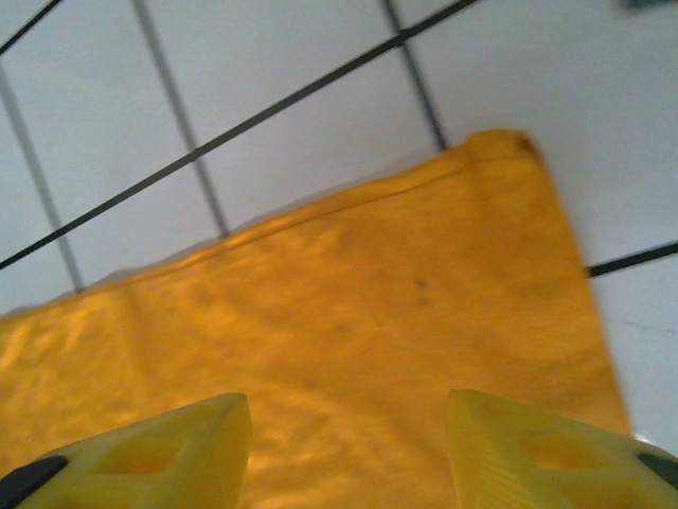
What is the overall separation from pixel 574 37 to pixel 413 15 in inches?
2.09

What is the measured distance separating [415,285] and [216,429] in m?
0.098

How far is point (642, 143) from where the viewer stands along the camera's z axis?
0.421 ft

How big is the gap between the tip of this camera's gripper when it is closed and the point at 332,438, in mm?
93

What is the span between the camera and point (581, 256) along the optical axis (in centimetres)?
13.8

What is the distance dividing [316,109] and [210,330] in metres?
0.107

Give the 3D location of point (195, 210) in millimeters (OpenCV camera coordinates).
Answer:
(-65, -22, 190)

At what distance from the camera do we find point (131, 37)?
0.622 ft

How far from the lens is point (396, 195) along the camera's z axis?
0.154m

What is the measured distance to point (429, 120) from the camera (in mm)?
150

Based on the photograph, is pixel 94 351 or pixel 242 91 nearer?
pixel 242 91

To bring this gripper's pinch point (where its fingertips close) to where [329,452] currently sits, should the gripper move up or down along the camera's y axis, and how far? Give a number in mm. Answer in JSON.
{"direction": "down", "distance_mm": 48}

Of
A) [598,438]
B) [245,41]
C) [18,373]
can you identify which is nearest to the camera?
[598,438]

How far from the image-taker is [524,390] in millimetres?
147

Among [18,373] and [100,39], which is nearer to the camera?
[100,39]

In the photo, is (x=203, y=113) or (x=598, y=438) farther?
(x=203, y=113)

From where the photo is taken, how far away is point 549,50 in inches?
5.26

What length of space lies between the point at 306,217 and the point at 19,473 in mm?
123

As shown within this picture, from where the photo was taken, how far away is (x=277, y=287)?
0.576ft

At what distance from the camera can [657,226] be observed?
130 millimetres

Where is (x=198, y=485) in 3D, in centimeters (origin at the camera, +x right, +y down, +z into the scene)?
(-2.2, 3.5, 6.4)

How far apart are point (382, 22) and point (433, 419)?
0.149 metres

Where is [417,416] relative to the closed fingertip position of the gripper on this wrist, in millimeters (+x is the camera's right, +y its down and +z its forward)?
(29, 27, 69)

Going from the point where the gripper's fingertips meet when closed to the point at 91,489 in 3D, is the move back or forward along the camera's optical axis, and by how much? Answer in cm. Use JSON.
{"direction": "back", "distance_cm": 3.5}

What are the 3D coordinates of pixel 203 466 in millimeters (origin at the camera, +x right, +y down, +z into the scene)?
(-22, 33, 67)

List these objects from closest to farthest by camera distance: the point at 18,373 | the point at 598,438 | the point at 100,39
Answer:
the point at 598,438, the point at 100,39, the point at 18,373

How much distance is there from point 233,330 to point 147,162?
0.089 metres
